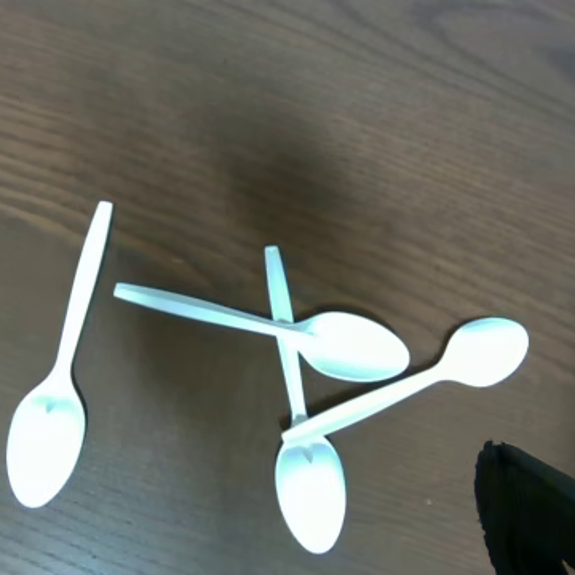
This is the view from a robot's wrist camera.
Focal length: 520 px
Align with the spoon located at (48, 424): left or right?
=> left
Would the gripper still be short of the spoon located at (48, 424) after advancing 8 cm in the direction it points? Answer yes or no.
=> yes
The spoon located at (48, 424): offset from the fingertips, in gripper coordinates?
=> left: 9.1 cm, then down: 10.7 cm, then forward: 13.7 cm
